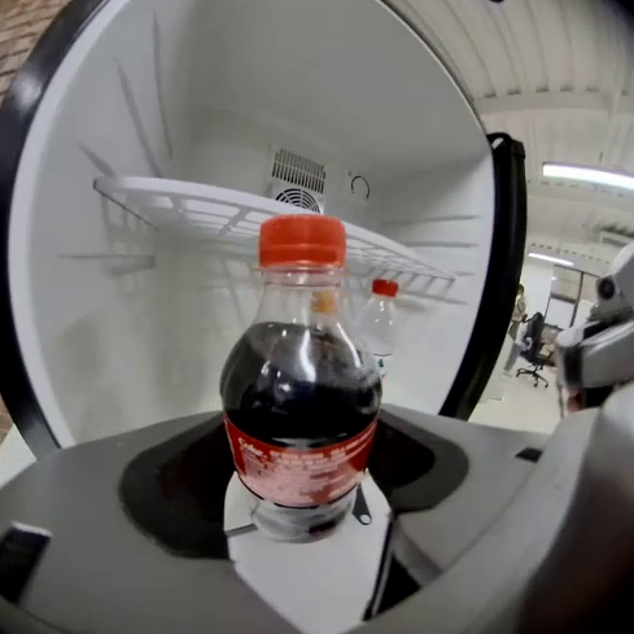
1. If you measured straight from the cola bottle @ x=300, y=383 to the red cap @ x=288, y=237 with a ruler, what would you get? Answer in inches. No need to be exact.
That's roughly 2 inches.
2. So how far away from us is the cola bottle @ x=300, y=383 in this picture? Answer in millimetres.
Roughly 62 millimetres.
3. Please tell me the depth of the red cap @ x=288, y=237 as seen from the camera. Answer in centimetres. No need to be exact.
I'd estimate 7 centimetres.
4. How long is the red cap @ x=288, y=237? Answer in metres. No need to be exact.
0.03 metres.
